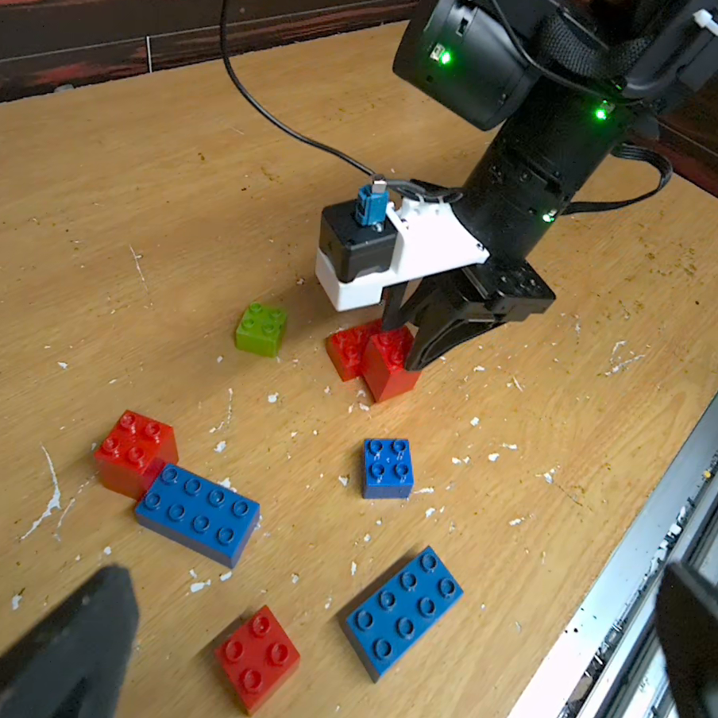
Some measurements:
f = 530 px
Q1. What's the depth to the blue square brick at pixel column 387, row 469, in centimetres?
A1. 34.9 centimetres

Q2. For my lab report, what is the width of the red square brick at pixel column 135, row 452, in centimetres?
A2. 3.6 centimetres

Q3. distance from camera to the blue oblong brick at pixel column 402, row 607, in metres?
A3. 0.297 metres

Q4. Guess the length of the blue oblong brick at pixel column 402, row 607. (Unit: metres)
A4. 0.066 metres

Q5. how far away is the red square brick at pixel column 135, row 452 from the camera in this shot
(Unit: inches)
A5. 12.2 inches

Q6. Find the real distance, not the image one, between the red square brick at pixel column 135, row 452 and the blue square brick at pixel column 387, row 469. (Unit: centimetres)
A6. 15.3 centimetres

